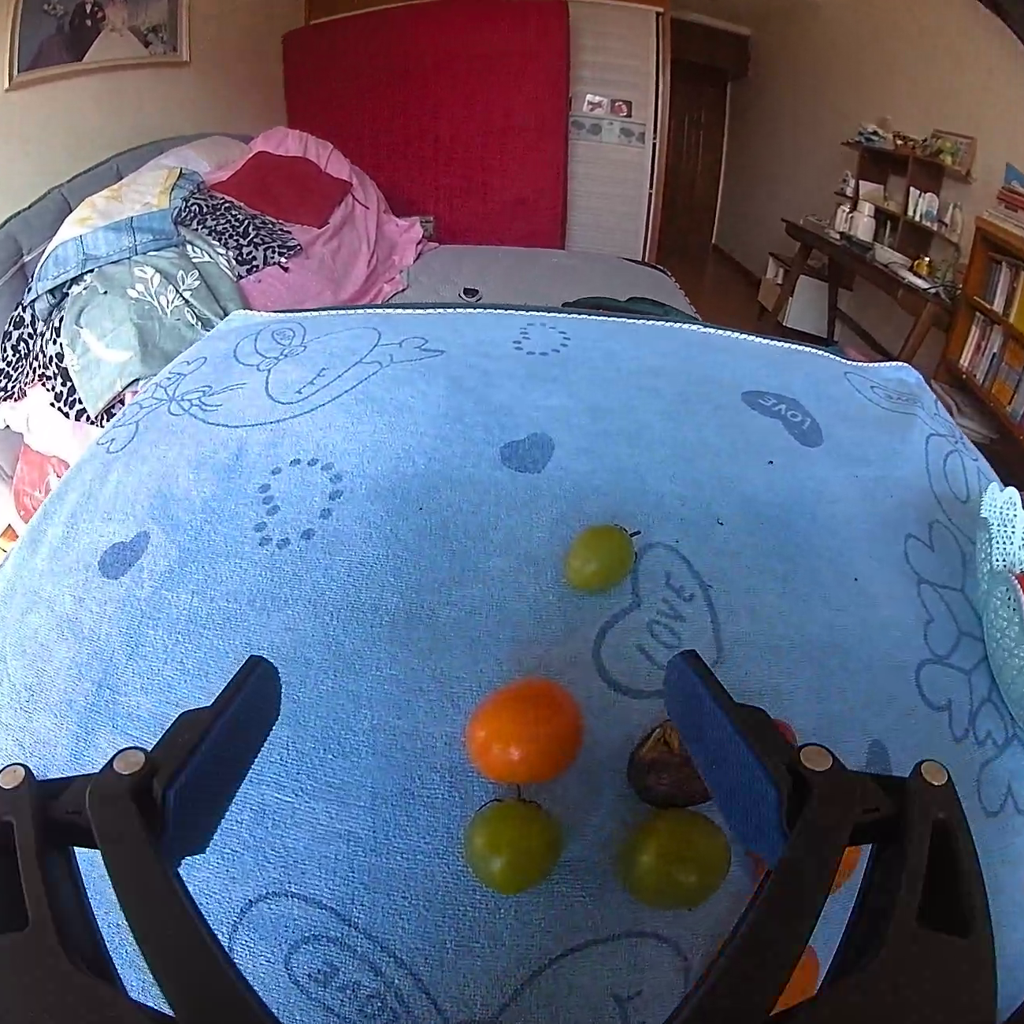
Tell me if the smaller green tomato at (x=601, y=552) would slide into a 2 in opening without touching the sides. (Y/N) Y
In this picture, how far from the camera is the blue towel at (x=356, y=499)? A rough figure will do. Roughly 24 cm.
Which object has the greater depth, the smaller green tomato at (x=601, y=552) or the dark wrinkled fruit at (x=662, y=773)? My answer is the smaller green tomato.
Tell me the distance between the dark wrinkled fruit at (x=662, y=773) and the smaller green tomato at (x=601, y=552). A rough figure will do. Estimated: 9 cm.
